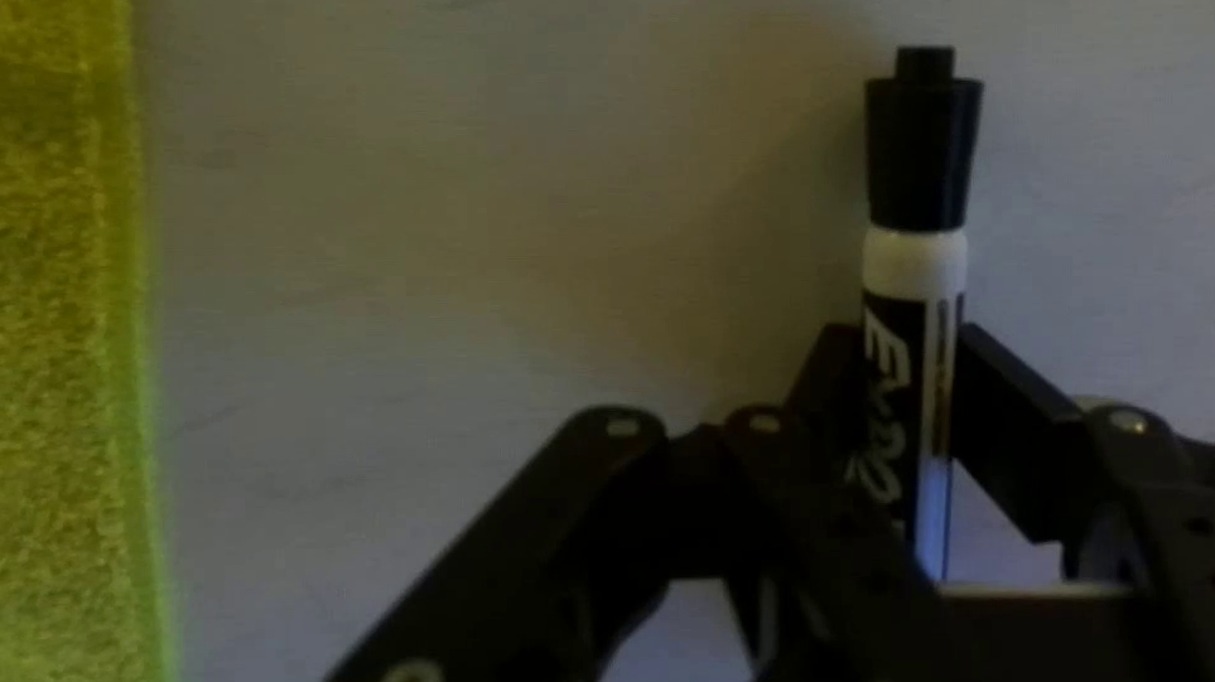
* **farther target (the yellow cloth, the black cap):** The yellow cloth.
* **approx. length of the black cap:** 3 centimeters.
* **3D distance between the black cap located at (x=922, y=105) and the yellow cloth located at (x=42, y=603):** 18 centimeters.
